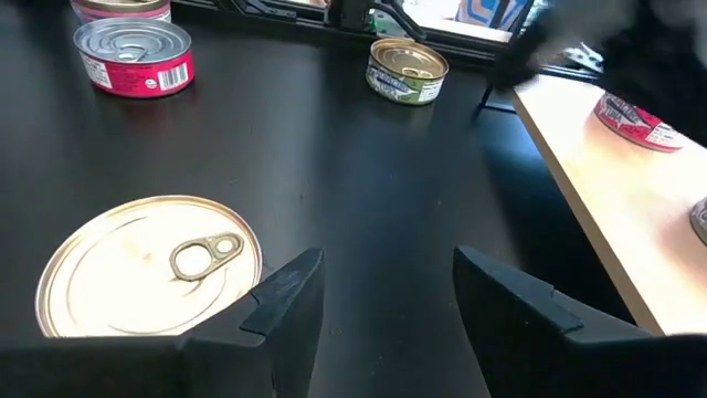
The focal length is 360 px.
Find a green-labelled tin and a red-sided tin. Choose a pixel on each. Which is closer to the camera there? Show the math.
Green-labelled tin: at (405, 71), depth ≈ 37.2 cm
Red-sided tin: at (136, 49), depth ≈ 29.4 cm
Depths: 29.4 < 37.2
Answer: red-sided tin
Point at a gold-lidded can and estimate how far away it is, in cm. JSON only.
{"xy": [158, 263], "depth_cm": 15.6}
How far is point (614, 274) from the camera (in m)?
0.219
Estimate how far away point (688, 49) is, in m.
0.152
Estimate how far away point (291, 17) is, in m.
0.440
